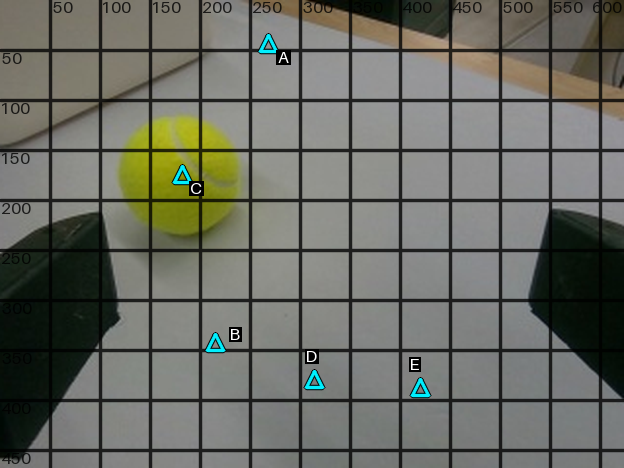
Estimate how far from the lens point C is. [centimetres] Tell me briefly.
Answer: Point C is at a depth of 20.7 centimetres.
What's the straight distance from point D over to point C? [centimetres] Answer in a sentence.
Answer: The distance of point D from point C is about 11.7 centimetres.
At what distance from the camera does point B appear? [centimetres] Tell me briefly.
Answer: Point B lies at roughly 20.1 centimetres from the camera.
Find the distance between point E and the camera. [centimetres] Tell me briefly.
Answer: Measured from the camera, point E is 18.8 centimetres away.
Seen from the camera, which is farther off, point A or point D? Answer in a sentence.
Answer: Between point A and point D, the one lying at greater depth is point A.
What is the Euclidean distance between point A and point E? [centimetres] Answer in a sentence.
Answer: The distance from point A to point E is 38.0 centimetres.
